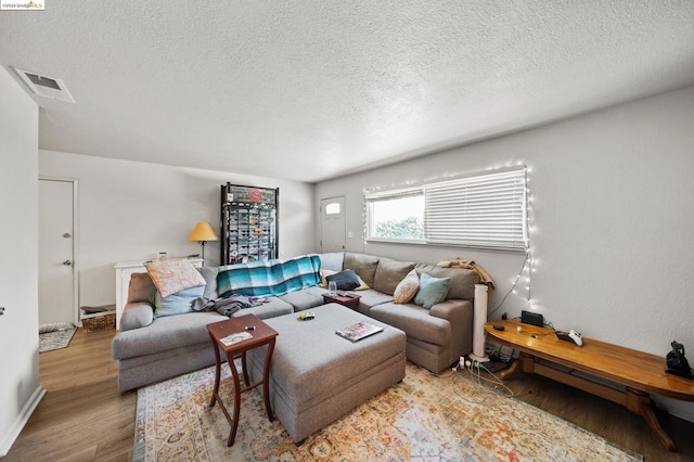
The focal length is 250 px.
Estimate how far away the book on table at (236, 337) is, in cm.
170.9
